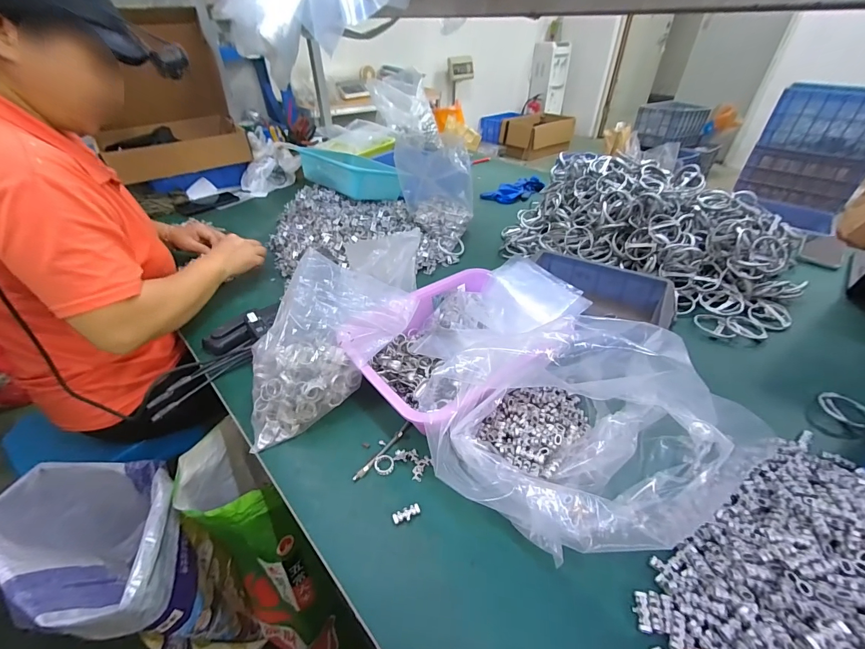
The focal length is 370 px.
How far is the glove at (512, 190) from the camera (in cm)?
110.9
